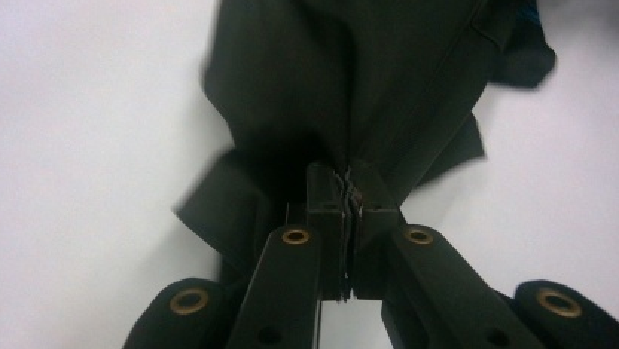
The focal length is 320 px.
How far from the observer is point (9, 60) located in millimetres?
224

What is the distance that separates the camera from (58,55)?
22.6 cm

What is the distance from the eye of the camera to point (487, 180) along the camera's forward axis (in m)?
0.19

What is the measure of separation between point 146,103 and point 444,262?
0.675 feet

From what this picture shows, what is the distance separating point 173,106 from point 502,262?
0.21 m

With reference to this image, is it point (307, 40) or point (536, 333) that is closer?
point (536, 333)

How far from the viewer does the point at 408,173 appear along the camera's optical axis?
0.504 feet

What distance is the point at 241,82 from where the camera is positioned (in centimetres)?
16.3

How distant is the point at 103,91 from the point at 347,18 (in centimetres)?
16.8

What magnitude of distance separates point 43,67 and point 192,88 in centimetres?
10.7

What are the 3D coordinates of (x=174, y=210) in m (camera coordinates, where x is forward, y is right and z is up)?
(0.176, -0.074, -0.020)

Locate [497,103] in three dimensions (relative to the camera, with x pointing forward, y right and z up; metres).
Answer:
(0.212, 0.124, 0.047)

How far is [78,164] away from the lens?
0.19 m

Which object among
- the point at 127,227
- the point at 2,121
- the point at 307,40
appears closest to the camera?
the point at 307,40

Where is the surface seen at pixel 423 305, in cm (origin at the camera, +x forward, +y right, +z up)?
(5.6, 2.0, -2.3)

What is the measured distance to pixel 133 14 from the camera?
9.68 inches

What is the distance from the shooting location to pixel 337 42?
0.14 metres

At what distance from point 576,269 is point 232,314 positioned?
18.6 centimetres

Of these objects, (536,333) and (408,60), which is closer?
(536,333)

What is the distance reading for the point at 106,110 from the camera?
20.5 centimetres

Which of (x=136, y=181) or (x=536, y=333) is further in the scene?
(x=136, y=181)

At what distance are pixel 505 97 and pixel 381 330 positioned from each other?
0.17 m

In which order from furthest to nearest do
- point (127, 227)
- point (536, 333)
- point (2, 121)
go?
point (2, 121) → point (127, 227) → point (536, 333)
